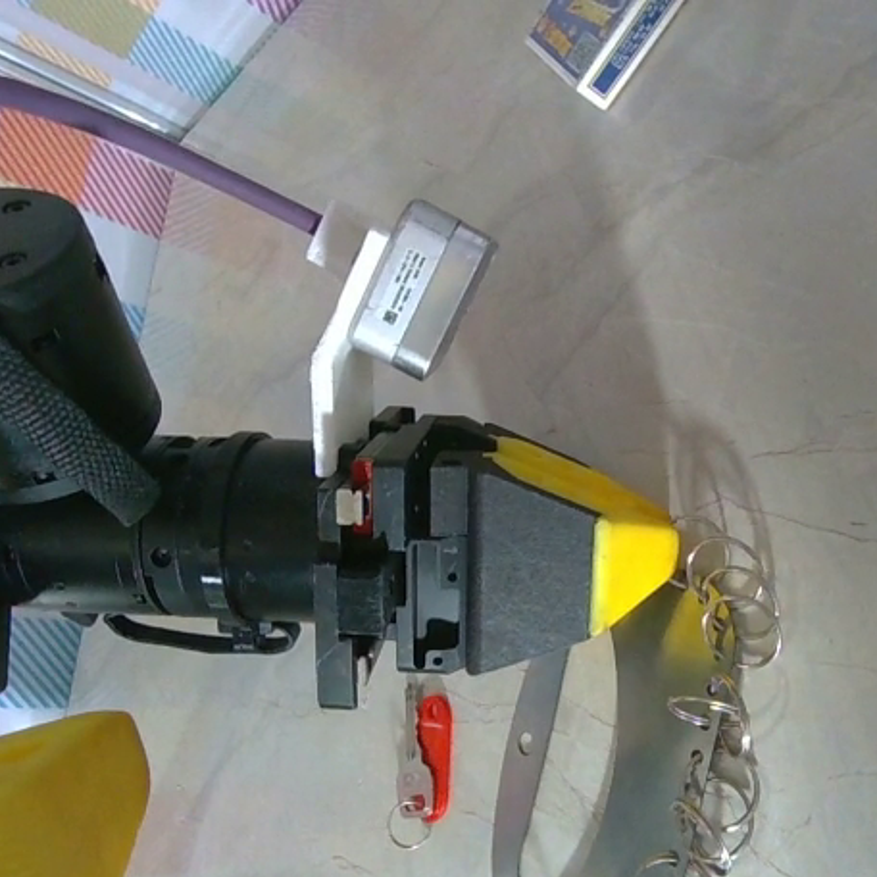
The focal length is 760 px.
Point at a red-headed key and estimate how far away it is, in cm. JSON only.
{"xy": [435, 710], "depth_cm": 31.2}
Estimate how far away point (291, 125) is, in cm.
58.9
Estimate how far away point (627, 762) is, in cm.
23.9
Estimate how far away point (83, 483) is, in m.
0.183
